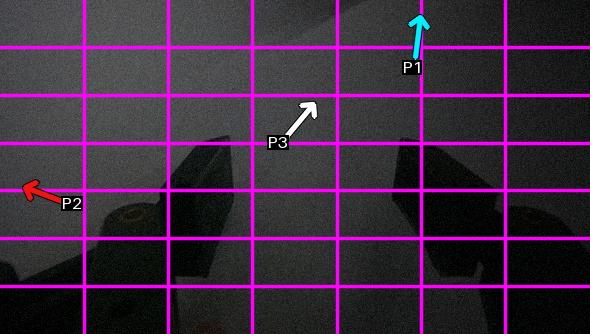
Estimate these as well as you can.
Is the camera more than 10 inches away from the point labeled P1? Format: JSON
{"result": false}
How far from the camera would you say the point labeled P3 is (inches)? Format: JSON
{"result_in": 5.6}
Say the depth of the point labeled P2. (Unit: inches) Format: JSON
{"result_in": 4.3}
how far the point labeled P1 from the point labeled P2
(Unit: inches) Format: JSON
{"result_in": 8.3}
